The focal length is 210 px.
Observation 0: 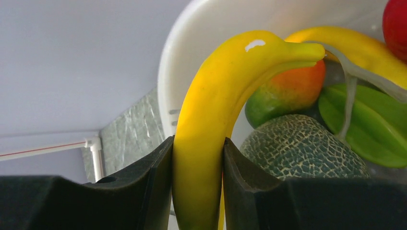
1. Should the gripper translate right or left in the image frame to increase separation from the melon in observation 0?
left
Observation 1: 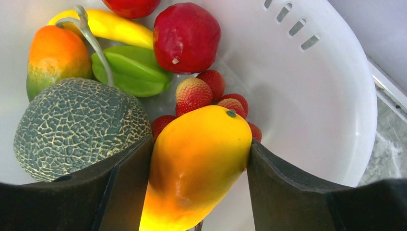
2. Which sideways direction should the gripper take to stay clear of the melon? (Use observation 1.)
right
